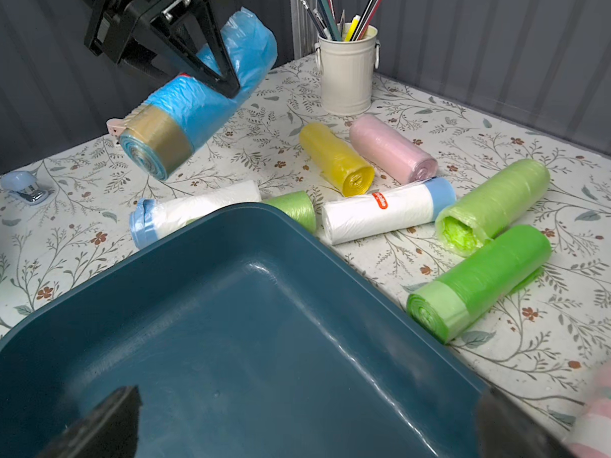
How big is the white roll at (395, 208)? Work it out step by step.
True size: about 14.9 cm
Opposite edges: (323, 225), (454, 195)
Apparent size = sqrt((454 - 323)^2 + (225 - 195)^2) = 134 px
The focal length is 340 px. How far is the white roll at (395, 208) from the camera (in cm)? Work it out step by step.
Distance from the camera = focal length * true size / apparent size = 340 * 14.9 / 134 = 37.8 cm
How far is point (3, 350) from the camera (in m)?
0.239
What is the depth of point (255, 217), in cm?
32.7
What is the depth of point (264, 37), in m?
0.289
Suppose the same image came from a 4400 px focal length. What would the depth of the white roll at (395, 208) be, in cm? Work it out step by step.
Distance from the camera = focal length * true size / apparent size = 4400 * 14.9 / 134 = 489.3 cm
